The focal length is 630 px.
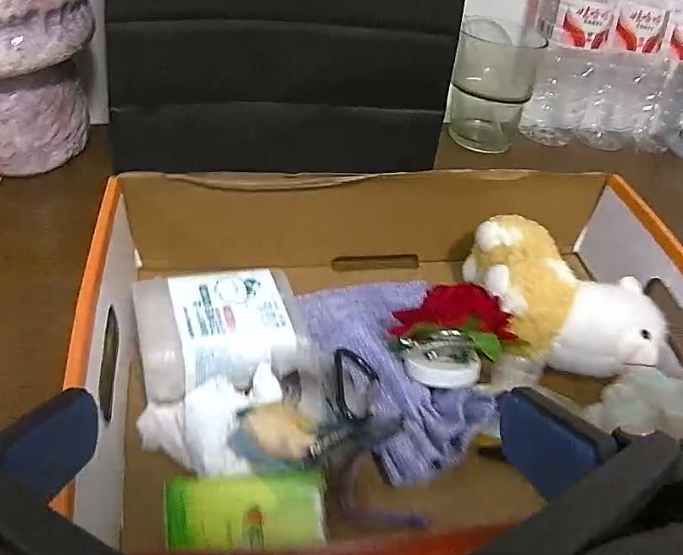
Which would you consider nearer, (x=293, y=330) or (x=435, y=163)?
(x=293, y=330)

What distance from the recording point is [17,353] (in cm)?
33.1

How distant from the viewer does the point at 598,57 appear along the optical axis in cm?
52.9

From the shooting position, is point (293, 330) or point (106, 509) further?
point (293, 330)

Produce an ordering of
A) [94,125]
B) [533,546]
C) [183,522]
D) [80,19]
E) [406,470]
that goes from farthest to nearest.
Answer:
[94,125]
[80,19]
[406,470]
[183,522]
[533,546]

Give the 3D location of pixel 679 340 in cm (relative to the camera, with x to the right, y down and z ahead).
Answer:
(20.4, 4.0, 34.3)

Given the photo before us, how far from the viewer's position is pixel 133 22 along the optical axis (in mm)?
395

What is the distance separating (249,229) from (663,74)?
0.450 m

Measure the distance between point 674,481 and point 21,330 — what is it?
1.171 ft

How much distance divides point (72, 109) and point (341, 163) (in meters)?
0.225

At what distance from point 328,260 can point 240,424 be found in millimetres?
167

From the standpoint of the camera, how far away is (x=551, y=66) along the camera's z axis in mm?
536

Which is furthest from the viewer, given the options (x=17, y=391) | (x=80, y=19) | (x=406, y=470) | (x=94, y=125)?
(x=94, y=125)

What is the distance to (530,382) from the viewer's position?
31.9 cm

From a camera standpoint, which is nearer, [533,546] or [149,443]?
[533,546]

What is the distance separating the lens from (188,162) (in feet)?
1.530

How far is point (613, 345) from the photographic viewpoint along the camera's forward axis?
1.083ft

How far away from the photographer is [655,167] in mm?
589

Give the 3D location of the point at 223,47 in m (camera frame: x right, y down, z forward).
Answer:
(-0.082, -0.162, 0.420)

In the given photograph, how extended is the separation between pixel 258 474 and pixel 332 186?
18.5 cm

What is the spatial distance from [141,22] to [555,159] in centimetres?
39.0

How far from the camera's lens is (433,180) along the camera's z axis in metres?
0.387

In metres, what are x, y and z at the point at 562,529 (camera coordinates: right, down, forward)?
(0.027, 0.031, 0.070)
